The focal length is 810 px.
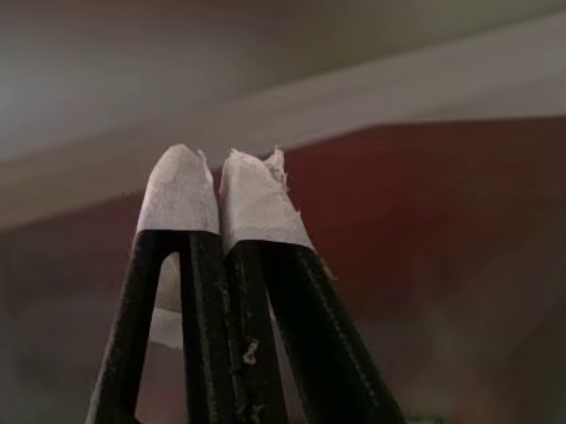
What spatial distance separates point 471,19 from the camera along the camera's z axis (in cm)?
40.4

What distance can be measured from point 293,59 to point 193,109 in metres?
0.049

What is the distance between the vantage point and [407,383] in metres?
0.728

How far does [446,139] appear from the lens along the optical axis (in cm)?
56.6

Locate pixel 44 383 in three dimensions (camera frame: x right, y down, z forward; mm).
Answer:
(-203, 146, 676)

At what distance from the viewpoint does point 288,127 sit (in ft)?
1.280

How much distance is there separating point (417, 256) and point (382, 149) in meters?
0.105

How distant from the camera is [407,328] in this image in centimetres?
68.2

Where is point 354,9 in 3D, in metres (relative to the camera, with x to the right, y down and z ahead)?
(0.030, -0.089, 0.366)

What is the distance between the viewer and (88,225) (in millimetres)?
579

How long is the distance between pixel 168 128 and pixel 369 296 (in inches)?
13.16

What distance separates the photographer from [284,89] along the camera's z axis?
37.4 centimetres

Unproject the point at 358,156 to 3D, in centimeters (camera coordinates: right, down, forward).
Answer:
(4.8, -3.8, 56.5)

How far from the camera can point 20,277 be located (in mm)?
599

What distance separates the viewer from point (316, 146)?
1.823 feet

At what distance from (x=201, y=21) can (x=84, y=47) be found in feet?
0.163

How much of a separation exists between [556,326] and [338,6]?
0.428 meters
